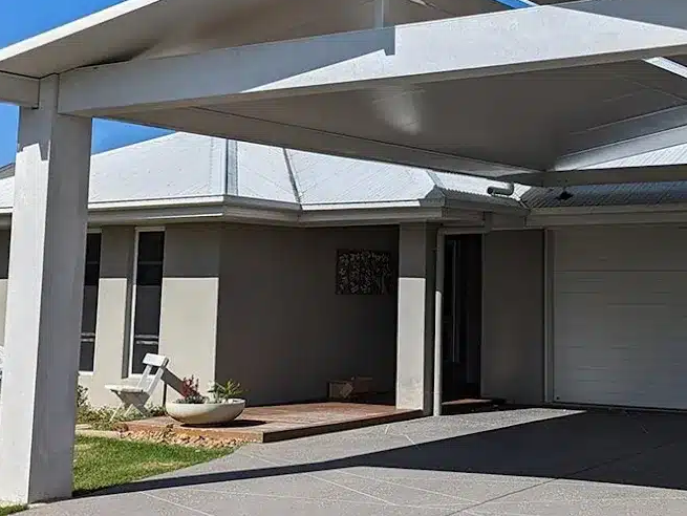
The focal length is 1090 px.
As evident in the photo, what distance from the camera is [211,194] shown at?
14401 millimetres

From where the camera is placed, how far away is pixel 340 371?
56.4 ft

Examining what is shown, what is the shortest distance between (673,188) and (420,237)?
11.8 feet

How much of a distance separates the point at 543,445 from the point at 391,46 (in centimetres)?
649

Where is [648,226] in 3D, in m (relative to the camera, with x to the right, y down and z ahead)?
(4.34, -0.43, 15.22)

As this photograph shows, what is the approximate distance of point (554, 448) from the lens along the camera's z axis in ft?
40.9

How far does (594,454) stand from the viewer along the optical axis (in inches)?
469

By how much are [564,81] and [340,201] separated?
6.02 m

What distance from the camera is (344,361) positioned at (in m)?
17.3

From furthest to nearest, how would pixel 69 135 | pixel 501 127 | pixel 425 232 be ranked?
pixel 425 232 > pixel 501 127 > pixel 69 135

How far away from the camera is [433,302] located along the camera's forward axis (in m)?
15.3

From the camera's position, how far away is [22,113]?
402 inches

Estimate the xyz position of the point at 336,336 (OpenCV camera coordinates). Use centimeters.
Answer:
(-8, 117, 1717)

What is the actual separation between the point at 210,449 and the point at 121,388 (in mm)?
2608

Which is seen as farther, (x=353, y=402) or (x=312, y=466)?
(x=353, y=402)

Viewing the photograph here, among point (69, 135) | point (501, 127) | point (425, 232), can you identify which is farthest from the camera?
point (425, 232)

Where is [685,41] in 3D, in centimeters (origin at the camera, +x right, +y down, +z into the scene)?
(206, -130, 633)

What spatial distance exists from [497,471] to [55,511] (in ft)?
13.4

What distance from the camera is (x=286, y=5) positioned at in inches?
356

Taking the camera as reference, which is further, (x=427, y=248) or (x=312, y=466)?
(x=427, y=248)

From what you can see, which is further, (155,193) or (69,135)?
(155,193)

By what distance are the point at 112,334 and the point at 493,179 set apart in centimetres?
587

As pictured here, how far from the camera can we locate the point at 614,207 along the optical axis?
14878mm
